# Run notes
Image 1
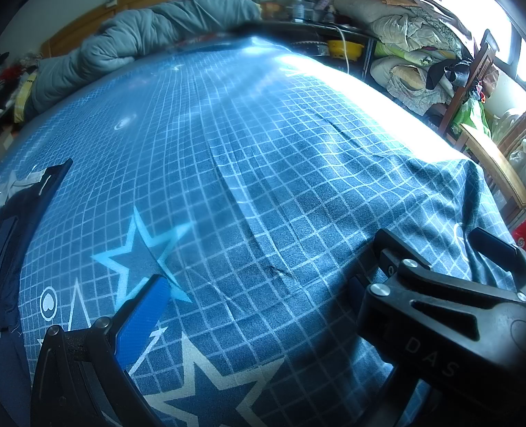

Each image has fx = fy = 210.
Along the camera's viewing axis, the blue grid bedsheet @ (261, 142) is 243 millimetres out.
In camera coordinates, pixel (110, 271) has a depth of 164 millimetres.
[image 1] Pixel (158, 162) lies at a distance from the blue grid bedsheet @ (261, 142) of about 133 millimetres.
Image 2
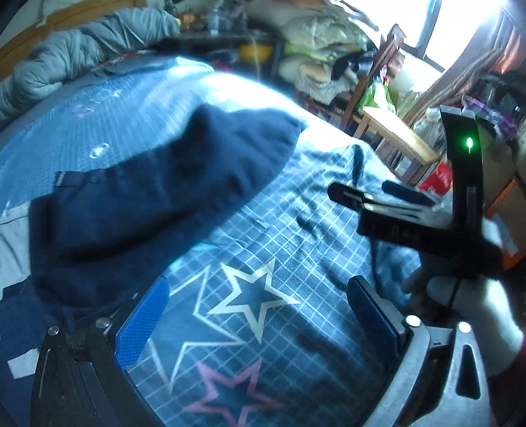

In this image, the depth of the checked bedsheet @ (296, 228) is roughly 223 millimetres.
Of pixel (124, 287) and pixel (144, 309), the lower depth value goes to pixel (144, 309).
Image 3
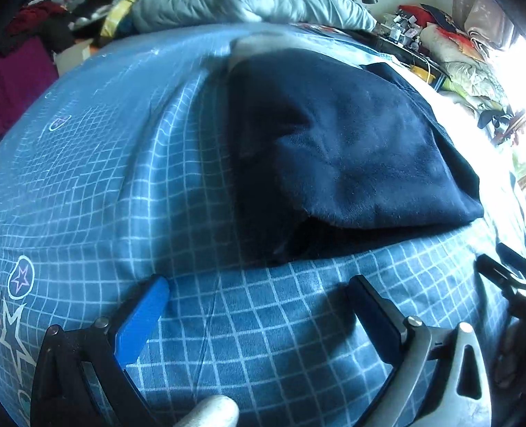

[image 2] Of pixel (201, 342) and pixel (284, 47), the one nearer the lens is pixel (201, 342).
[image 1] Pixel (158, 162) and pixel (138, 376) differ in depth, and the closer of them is pixel (138, 376).
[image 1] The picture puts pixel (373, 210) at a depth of 176 millimetres.
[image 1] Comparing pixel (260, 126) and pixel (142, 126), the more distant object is pixel (142, 126).
